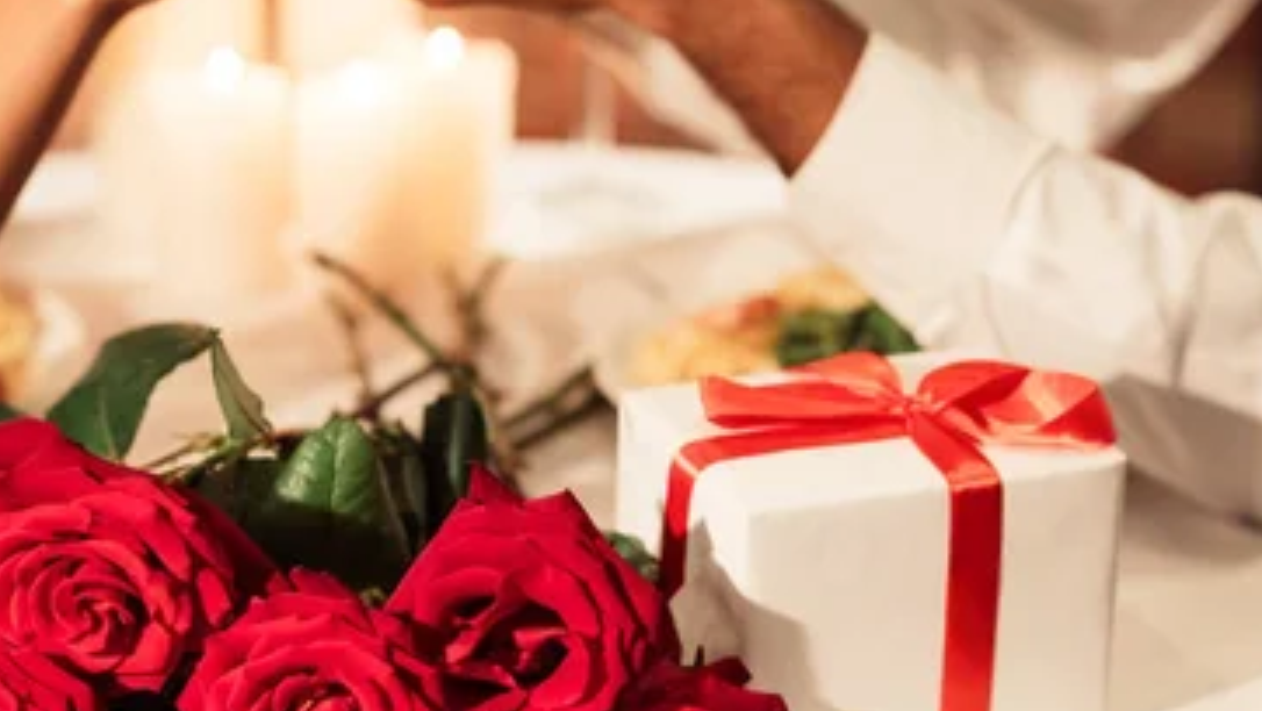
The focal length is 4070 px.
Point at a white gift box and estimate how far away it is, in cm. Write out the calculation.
Location: (883, 580)
Edges: (618, 510), (1110, 643)
Apparent size = sqrt((1110 - 618)^2 + (643 - 510)^2) = 510 px
Real size: about 12.4 cm
Distance = focal length * real size / apparent size = 4070 * 12.4 / 510 = 99.0 cm
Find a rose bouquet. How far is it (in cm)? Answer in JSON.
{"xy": [242, 639], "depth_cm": 92.8}
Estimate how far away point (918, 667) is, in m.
1.003
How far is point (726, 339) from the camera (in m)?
1.181
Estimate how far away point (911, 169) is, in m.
1.156
